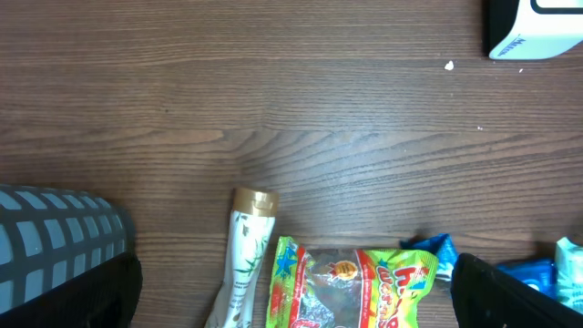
At what distance from the camera does the blue packet at (533,272) appear, in centimetres? Just the number.
31.9

What's the approach distance from the fingertips to the tube at (256,201), in centimetres? Just the number.
18.5

How far to go forward till I'm level with the Haribo bag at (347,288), in centimetres? Just the number.
14.8

quick check: the Haribo bag left or right of the tool tip
right

how about the Haribo bag, up or down from the tool axis in the gripper cam?
down

Sighting down the gripper, is the tube at (256,201) within 4.4cm of that line?
no

